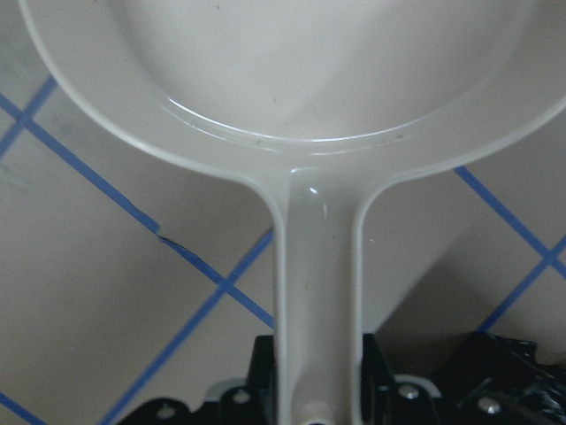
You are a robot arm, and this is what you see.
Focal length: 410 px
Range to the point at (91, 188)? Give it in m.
0.385 meters.

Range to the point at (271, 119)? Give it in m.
0.196 meters.

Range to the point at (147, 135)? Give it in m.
0.155 meters.

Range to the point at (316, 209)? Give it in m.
0.147 meters.

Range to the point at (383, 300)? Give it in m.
0.419 meters.

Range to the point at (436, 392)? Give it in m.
0.116 meters.

